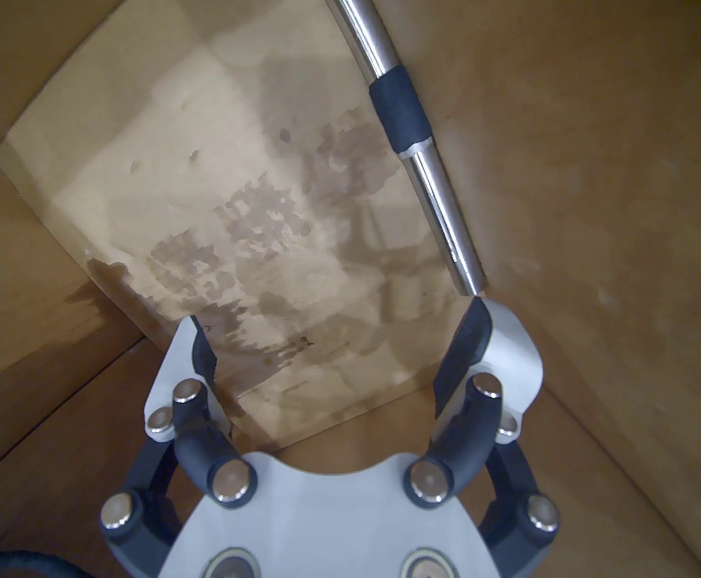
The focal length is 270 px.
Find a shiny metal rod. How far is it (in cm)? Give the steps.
Location: (432, 192)
Endpoints: (394, 151), (432, 134)
Span in pixels = sqrt((432 - 394)^2 + (151 - 134)^2) = 42 px
True span ≈ 2.1 cm
Distance from the camera = focal length * true span / span in pixels = 270 * 2.1 / 42 = 13.5 cm
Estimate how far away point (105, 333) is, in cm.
16.4
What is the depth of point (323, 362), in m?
0.195
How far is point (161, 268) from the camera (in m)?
0.164
